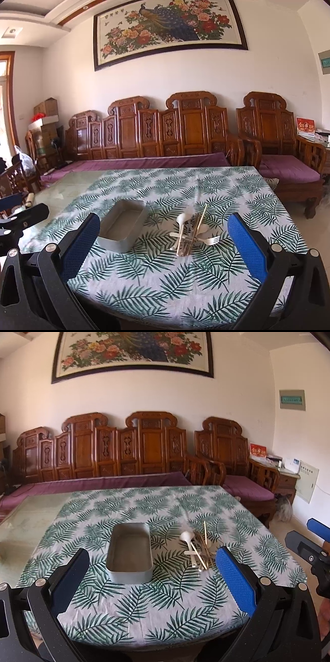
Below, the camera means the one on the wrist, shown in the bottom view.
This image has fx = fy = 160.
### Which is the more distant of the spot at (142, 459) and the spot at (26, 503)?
The spot at (142, 459), by depth.

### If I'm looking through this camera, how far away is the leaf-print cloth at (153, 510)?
It's 699 millimetres away.

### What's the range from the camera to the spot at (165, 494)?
858 millimetres, roughly.

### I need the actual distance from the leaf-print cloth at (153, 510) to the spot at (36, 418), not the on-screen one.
The distance is about 1744 millimetres.

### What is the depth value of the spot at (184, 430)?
Roughly 1489 millimetres from the viewpoint.

